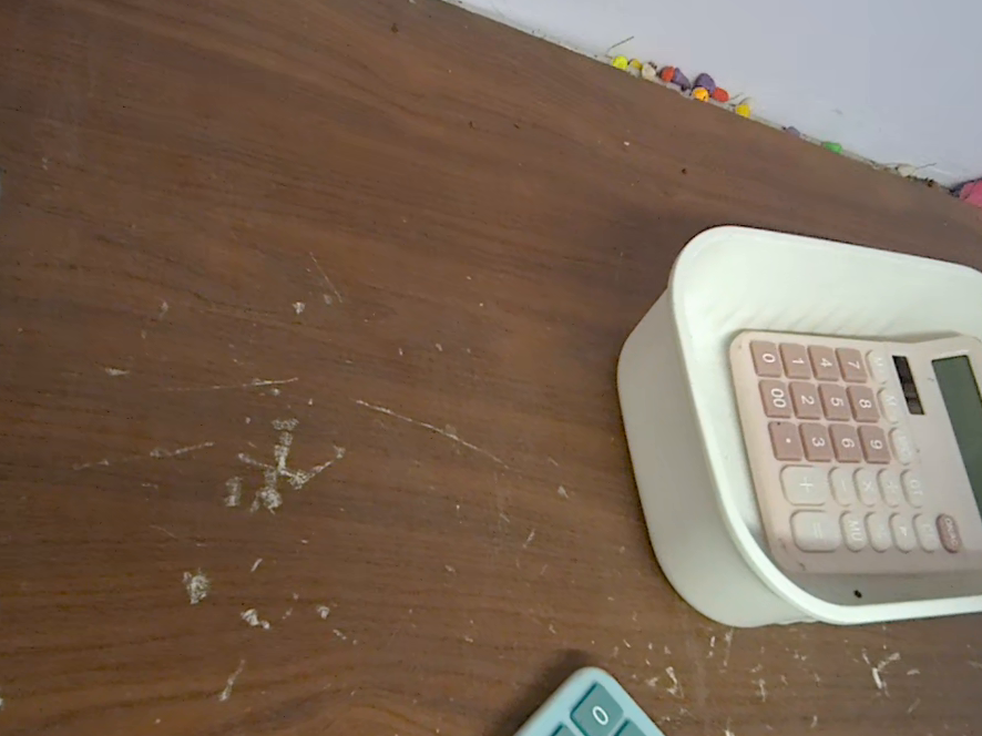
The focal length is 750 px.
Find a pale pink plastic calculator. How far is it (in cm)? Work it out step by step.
Position in the image: (897, 483)
Edges: (886, 341), (895, 573)
Apparent size = √((895 − 886)² + (573 − 341)²) = 232 px
Physical size ≈ 11.6 cm
Depth = focal length × physical size ÷ apparent size = 750 × 11.6 ÷ 232 = 37.5 cm
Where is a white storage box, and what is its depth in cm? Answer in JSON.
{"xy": [748, 280], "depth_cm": 35.0}
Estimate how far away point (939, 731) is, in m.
0.358
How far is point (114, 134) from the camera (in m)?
0.307
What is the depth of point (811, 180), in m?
0.480
